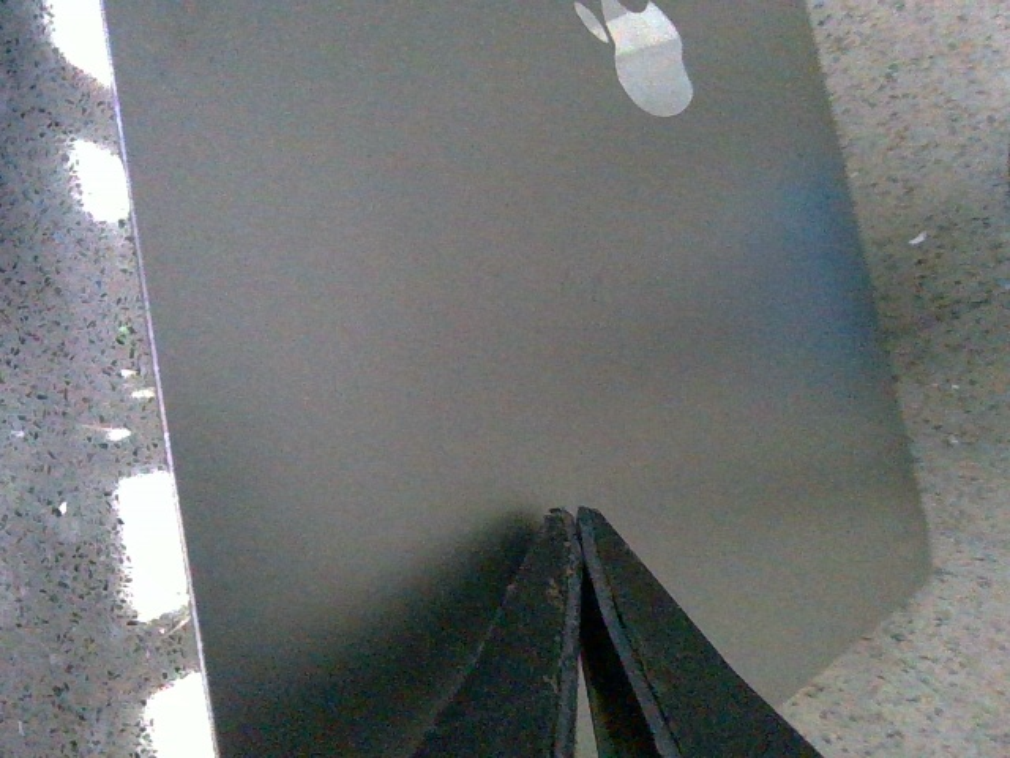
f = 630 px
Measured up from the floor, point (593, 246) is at 9.8cm.
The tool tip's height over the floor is 11.1cm.
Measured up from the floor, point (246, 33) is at 12.6cm.
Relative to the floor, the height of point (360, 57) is 11.8cm.
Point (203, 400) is 13.2cm above the floor.
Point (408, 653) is 12.0cm above the floor.
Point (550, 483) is 10.6cm above the floor.
